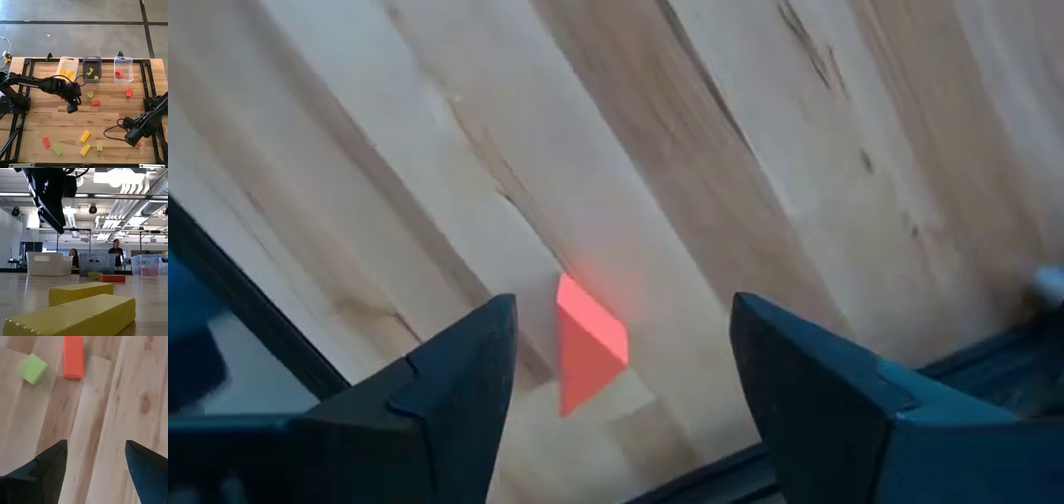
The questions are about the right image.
**To center the red wedge block near (589, 345) on the gripper's axis, what sideways and vertical motion is required? I need it in centimetres.**
left by 0.8, then down by 6.3

**How much more must the gripper move forward for its fingers to be level with the red wedge block near (589, 345)? I need it in centimetres. Number only.**
8.4

